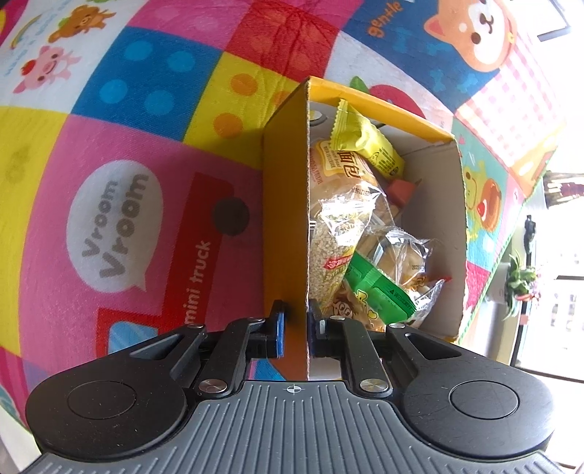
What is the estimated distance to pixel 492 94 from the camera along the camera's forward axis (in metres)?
0.269

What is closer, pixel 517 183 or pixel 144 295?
pixel 144 295

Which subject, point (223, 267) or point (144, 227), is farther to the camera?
point (223, 267)

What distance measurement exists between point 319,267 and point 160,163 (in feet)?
0.428

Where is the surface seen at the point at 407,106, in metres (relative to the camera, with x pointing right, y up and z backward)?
(0.140, 0.168, -0.284)

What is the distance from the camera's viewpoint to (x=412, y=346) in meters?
0.079

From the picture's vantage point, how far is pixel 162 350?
78 millimetres

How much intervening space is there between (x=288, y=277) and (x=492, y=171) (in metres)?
0.438

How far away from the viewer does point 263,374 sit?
196mm

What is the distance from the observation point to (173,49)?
0.554 feet

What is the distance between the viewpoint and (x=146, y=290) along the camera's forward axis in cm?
16.2

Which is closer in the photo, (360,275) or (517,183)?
(360,275)

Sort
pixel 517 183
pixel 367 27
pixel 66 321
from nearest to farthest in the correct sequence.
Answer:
pixel 66 321
pixel 367 27
pixel 517 183

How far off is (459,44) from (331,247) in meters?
0.309

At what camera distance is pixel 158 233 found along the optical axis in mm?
168

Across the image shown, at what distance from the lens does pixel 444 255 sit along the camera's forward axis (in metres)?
0.204

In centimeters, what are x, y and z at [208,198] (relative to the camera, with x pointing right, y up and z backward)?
(-6.1, 3.1, -18.5)

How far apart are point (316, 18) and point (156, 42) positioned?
0.170 metres

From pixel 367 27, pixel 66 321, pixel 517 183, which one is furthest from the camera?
pixel 517 183

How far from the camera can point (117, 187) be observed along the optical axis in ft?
0.508

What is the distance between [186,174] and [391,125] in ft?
0.513

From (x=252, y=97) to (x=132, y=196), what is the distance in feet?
0.406

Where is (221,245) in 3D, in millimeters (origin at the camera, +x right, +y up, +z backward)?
(-51, -3, -188)
